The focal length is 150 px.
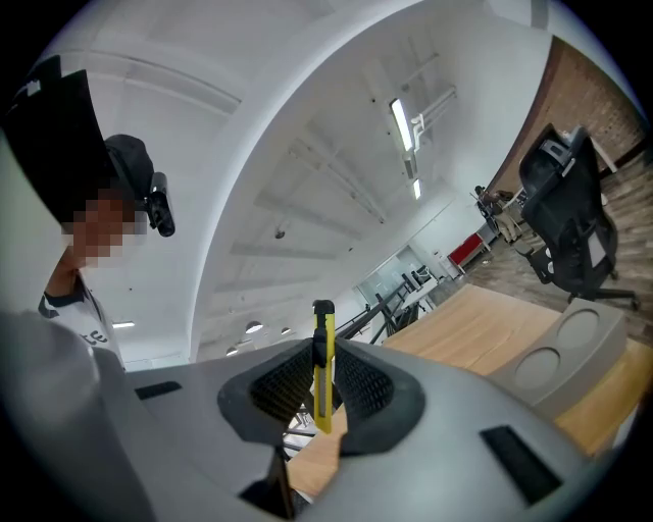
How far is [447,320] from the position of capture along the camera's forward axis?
0.670 meters

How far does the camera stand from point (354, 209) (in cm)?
436.9

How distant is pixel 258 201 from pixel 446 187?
603.3cm

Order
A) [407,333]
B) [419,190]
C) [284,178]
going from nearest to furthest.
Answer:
[407,333] → [284,178] → [419,190]

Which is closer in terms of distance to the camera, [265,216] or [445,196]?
[265,216]

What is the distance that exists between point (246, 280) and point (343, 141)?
437.0 centimetres

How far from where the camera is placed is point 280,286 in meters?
5.680

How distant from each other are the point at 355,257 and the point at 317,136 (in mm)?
5423

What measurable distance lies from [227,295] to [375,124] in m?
5.692

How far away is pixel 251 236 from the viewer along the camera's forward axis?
316.8 cm

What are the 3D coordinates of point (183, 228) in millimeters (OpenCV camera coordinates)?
(-2436, -595, 2046)

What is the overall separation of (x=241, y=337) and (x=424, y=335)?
7.328 metres

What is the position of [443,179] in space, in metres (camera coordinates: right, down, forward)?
(4.231, -3.012, 4.342)

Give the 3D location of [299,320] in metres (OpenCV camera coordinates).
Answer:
(-1.372, 3.004, 7.754)

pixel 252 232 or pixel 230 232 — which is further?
pixel 252 232

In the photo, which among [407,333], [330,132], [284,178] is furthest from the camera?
[284,178]

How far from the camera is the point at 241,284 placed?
4.350m

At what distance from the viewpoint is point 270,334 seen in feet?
22.536

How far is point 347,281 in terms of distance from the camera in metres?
7.184

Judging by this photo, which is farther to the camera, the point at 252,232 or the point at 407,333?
the point at 252,232

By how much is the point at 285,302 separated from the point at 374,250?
15.253 feet

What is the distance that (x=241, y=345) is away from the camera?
5.541 m

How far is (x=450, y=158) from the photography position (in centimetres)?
314.2
